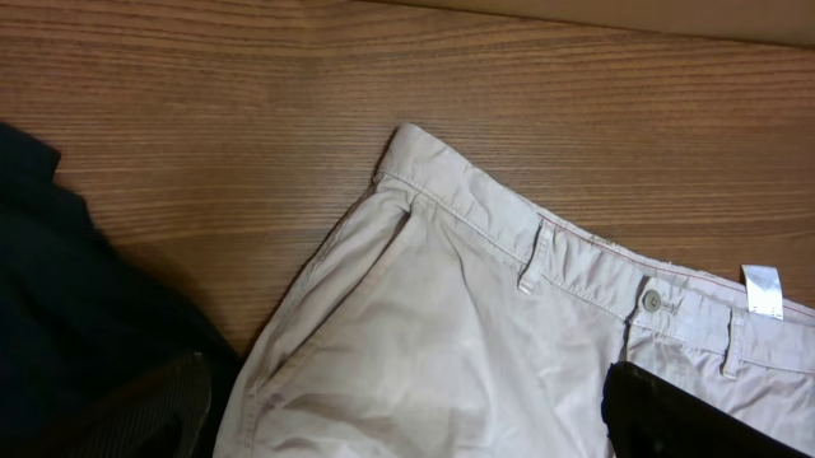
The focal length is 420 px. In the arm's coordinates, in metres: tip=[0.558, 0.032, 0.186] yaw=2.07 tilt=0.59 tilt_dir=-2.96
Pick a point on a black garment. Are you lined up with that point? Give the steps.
Black garment: at (97, 325)
Where the gripper would land: (348, 306)
Offset right in the picture ≈ -0.146 m
Offset up in the picture ≈ -0.010 m
Picture right, in the arm's axes = (cos(yaw), sin(yaw)) = (cos(2.07), sin(2.07)) = (-0.479, 0.878)
Picture up, in the arm's axes = (-sin(yaw), cos(yaw)) = (-0.878, -0.479)
Move = offset right * picture right + offset up * picture up = -0.146 * (-0.479, 0.878) + (-0.010) * (-0.878, -0.479) = (0.079, -0.123) m
Target = tip + move = (0.558, 0.032) + (0.079, -0.123) = (0.637, -0.091) m
Distance to move = sqrt(0.079^2 + (-0.123)^2) = 0.146 m
Lined up (within 0.02 m)? 0.146 >= 0.02, so no
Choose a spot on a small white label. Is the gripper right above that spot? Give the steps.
Small white label: at (765, 298)
Where the gripper would land: (348, 306)
Offset right in the picture ≈ 0.353 m
Offset up in the picture ≈ 0.004 m
Picture right, in the arm's axes = (cos(yaw), sin(yaw)) = (cos(2.07), sin(2.07)) = (-0.479, 0.878)
Picture up, in the arm's axes = (-sin(yaw), cos(yaw)) = (-0.878, -0.479)
Move = offset right * picture right + offset up * picture up = 0.353 * (-0.479, 0.878) + 0.004 * (-0.878, -0.479) = (-0.173, 0.308) m
Target = tip + move = (0.558, 0.032) + (-0.173, 0.308) = (0.385, 0.340) m
Distance to move = sqrt((-0.173)^2 + 0.308^2) = 0.353 m
Lined up (within 0.02 m)? 0.353 >= 0.02, so no
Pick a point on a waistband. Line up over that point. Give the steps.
Waistband: at (606, 274)
Where the gripper would land: (348, 306)
Offset right in the picture ≈ 0.198 m
Offset up in the picture ≈ 0.023 m
Picture right, in the arm's axes = (cos(yaw), sin(yaw)) = (cos(2.07), sin(2.07)) = (-0.479, 0.878)
Picture up, in the arm's axes = (-sin(yaw), cos(yaw)) = (-0.878, -0.479)
Move = offset right * picture right + offset up * picture up = 0.198 * (-0.479, 0.878) + 0.023 * (-0.878, -0.479) = (-0.115, 0.163) m
Target = tip + move = (0.558, 0.032) + (-0.115, 0.163) = (0.443, 0.195) m
Distance to move = sqrt((-0.115)^2 + 0.163^2) = 0.199 m
Lined up before the move (within 0.02 m)? 0.199 >= 0.02, so no
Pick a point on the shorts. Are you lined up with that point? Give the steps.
Shorts: at (462, 312)
Where the gripper would land: (348, 306)
Offset right in the picture ≈ 0.081 m
Offset up in the picture ≈ -0.006 m
Picture right, in the arm's axes = (cos(yaw), sin(yaw)) = (cos(2.07), sin(2.07)) = (-0.479, 0.878)
Picture up, in the arm's axes = (-sin(yaw), cos(yaw)) = (-0.878, -0.479)
Move = offset right * picture right + offset up * picture up = 0.081 * (-0.479, 0.878) + (-0.006) * (-0.878, -0.479) = (-0.034, 0.074) m
Target = tip + move = (0.558, 0.032) + (-0.034, 0.074) = (0.524, 0.106) m
Distance to move = sqrt((-0.034)^2 + 0.074^2) = 0.081 m
Lined up (within 0.02 m)? 0.081 >= 0.02, so no
